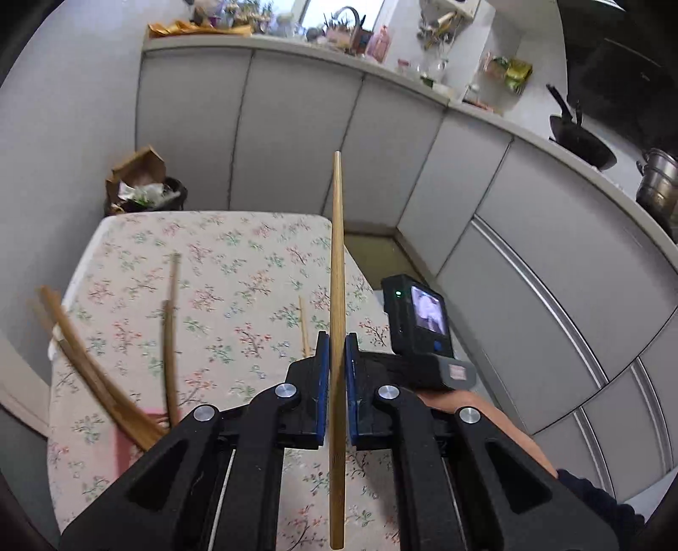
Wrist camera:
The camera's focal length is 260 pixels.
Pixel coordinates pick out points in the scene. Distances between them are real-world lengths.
The distance separating pixel (147, 225) and pixel (439, 485) is roughly 625mm.
The picture puts pixel (326, 285) at a depth of 490mm.
The vector from pixel (139, 373) to pixel (268, 269) has a length of 293mm.
Pixel (326, 285) and pixel (256, 421) sit about 427mm from each other.
The picture puts pixel (147, 225) at a depth of 451mm.
